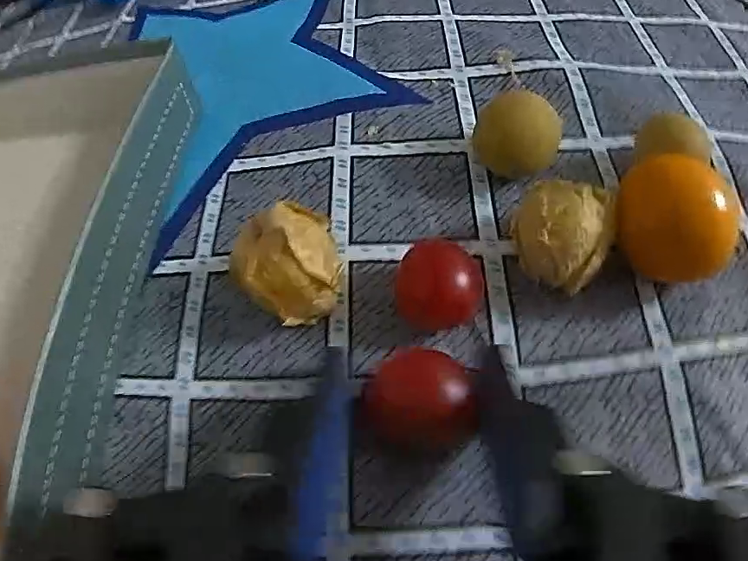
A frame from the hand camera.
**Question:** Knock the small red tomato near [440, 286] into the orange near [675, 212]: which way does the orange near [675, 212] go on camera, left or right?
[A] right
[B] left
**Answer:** [A] right

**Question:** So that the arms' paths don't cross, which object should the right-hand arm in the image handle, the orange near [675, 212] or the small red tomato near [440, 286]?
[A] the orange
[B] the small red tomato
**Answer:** [A] the orange

